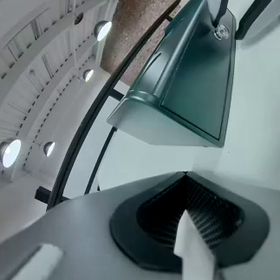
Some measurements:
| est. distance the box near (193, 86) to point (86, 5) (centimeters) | 305.7 |
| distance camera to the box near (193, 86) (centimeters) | 8.4 |
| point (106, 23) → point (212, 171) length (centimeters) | 278.2 |
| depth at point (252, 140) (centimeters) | 7.2 |
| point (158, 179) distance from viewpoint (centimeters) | 10.3 |
